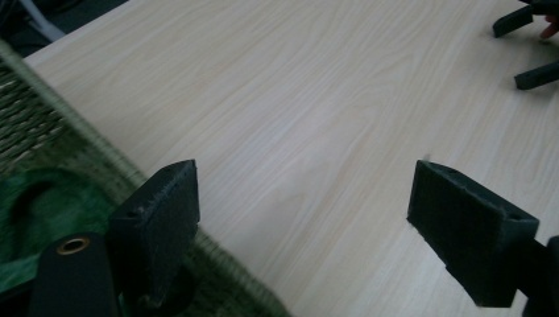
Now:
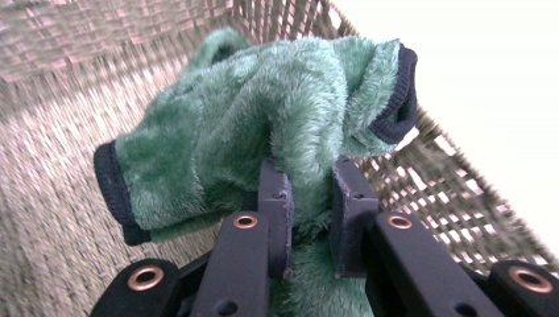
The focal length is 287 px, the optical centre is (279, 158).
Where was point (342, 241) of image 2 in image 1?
on the gripper
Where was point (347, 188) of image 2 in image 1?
on the gripper
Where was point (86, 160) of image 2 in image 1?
out of view
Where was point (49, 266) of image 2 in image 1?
out of view
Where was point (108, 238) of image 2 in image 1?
out of view
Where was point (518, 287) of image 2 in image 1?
on the gripper
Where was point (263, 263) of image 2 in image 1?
on the gripper
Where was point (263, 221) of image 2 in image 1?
on the gripper
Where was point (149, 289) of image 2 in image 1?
on the gripper
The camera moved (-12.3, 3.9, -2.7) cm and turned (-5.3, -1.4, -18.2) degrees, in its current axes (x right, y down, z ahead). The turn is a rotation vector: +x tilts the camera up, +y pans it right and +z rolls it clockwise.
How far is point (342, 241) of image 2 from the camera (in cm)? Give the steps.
In image 1: it moves with the camera, so can't triangulate
Depth ≈ 7.8 cm
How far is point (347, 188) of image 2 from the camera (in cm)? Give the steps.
In image 1: it moves with the camera, so can't triangulate
Depth ≈ 8.0 cm
